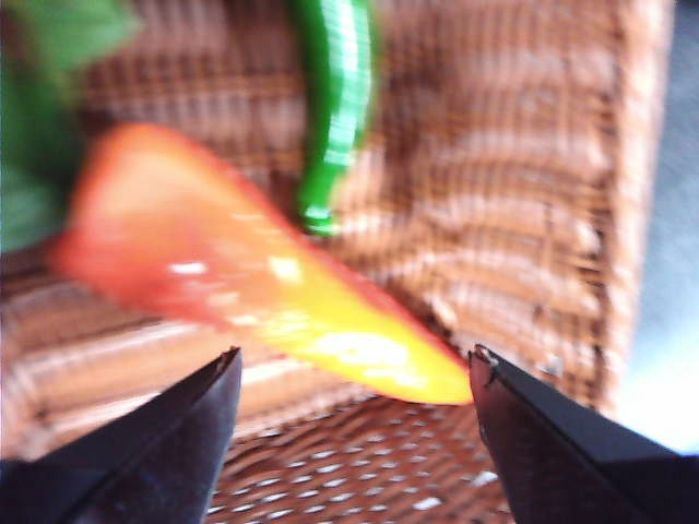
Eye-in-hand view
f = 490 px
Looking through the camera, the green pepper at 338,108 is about 13cm away.
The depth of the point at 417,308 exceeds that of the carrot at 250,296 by 6cm.
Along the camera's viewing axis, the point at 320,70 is 12cm out.
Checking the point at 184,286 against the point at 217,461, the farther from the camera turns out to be the point at 184,286.
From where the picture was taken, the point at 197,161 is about 11cm away.
